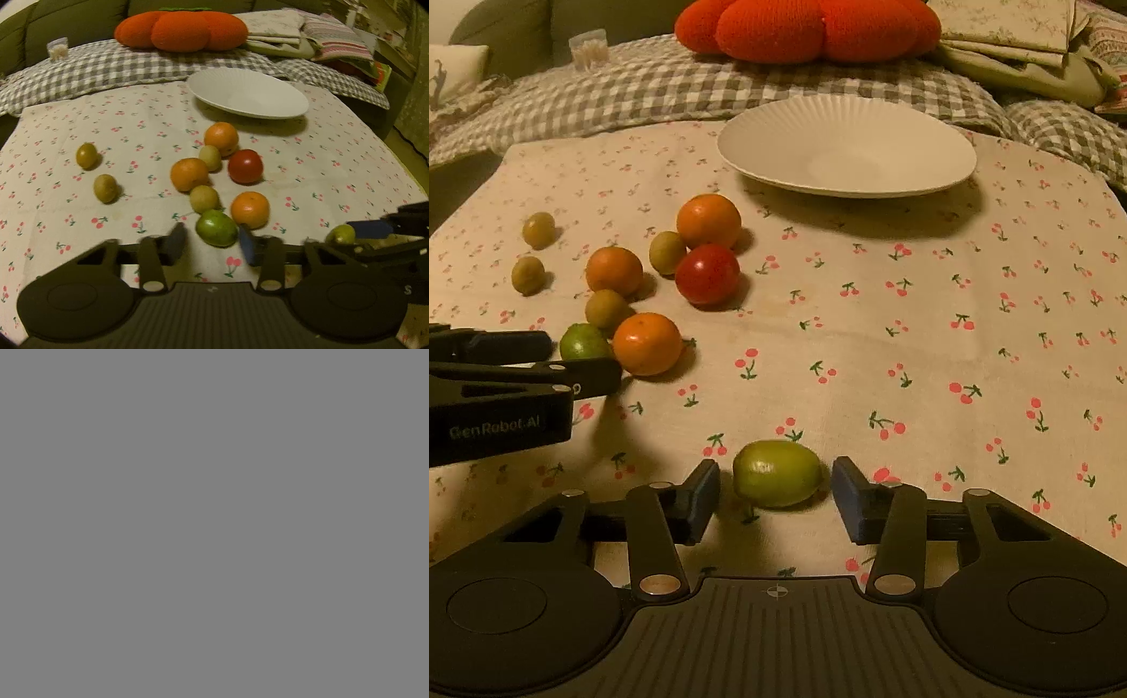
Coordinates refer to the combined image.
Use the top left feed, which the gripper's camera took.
Tell me how wide the red tomato @ (245, 167) is.
A. 0.037 m
B. 0.061 m
A. 0.037 m

Please tell me the depth of the grey checked blanket @ (94, 70) as seen from the camera.
A. 0.327 m
B. 0.170 m
A. 0.327 m

which one is more distant the white plate @ (249, 94) or the red tomato @ (245, 167)
A. the red tomato
B. the white plate
B. the white plate

